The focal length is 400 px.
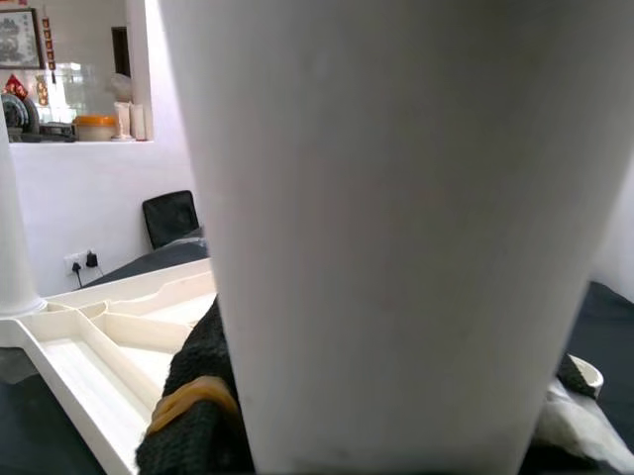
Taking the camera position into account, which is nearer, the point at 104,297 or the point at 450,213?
the point at 450,213

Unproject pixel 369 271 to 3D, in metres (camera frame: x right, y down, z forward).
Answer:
(0.007, 0.005, 0.051)

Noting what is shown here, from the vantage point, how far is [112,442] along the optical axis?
256 millimetres

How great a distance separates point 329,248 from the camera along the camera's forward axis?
0.165 ft

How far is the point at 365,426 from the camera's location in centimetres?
6.1

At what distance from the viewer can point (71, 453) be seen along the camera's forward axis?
0.931 feet

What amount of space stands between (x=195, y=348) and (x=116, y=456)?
0.24 m

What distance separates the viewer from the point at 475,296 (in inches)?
2.01

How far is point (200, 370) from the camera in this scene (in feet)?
0.23

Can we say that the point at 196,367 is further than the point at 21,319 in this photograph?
No

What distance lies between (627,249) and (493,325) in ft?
2.57

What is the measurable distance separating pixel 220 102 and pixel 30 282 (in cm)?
45.8

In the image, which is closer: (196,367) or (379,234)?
(379,234)

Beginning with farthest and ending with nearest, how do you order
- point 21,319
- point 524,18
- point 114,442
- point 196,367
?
point 21,319, point 114,442, point 196,367, point 524,18

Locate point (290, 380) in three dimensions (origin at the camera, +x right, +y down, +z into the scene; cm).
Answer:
(-0.3, 2.2, 6.1)

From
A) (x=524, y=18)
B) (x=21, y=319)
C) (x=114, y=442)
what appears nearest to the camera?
(x=524, y=18)

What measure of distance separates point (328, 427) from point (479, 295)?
3.1cm

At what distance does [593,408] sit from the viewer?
0.07 meters

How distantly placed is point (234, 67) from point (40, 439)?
0.36m

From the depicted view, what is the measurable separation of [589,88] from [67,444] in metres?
0.36

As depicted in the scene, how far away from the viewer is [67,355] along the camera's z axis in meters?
0.35

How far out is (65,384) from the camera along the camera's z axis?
0.30m

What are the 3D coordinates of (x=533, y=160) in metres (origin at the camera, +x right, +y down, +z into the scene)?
(0.024, -0.008, 0.044)
